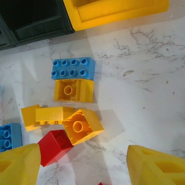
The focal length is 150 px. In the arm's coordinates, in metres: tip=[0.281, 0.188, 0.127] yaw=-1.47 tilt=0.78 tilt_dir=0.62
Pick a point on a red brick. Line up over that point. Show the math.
Red brick: pixel (56, 146)
Where the gripper would land: (123, 139)
Gap right in the picture: about -0.080 m
Gap up in the picture: about -0.009 m
Picture right, in the arm's axes = (cos(yaw), sin(yaw)) = (cos(-1.47), sin(-1.47)) = (0.101, -0.995)
Picture up, in the arm's axes = (-sin(yaw), cos(yaw)) = (0.995, 0.101)
Move = gap right * picture right + gap up * picture up = -0.080 * (0.101, -0.995) + (-0.009) * (0.995, 0.101) = (-0.017, 0.079) m
Goal = tip + move = (0.281, 0.188) + (-0.017, 0.079) = (0.264, 0.267) m
Distance to move = sqrt((-0.017)^2 + 0.079^2) = 0.081 m
Lined up to begin with (within 0.02 m)? 0.081 >= 0.02, so no
